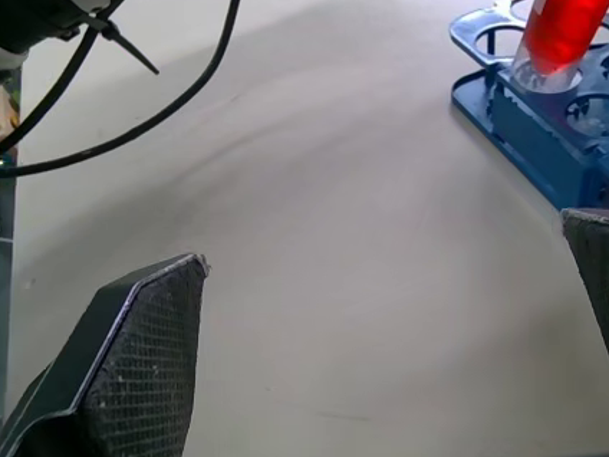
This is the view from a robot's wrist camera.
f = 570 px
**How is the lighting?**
The light is soft, with faint, blurry shadows across the pale surface.

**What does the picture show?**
Dark gripper fingers over a pale surface, with a blue rack holding a tube of red contents at the upper right and black cables at the upper left.

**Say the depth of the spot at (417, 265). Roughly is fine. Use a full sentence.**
The camera sees the spot at (417, 265) at a depth of 246 millimeters.

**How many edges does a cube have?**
Twelve edges

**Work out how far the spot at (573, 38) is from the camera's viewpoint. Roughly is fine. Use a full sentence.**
Seen from the camera, the spot at (573, 38) lies at a depth of 212 millimeters.

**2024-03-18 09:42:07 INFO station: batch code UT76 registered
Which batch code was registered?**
UT76

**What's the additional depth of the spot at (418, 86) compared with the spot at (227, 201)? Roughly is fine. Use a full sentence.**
Subtracting the depth of the spot at (227, 201) from that of the spot at (418, 86) gives 45 millimeters.

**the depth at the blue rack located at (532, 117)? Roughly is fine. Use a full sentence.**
The range from the camera to the blue rack located at (532, 117) is 238 millimeters.

